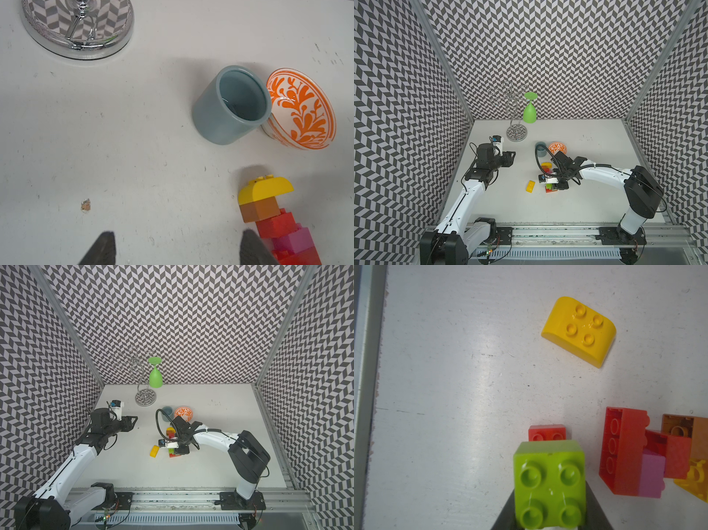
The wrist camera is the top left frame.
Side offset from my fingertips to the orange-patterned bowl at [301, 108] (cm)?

Right by 20.9 cm.

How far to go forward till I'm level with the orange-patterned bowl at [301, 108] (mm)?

272 mm.

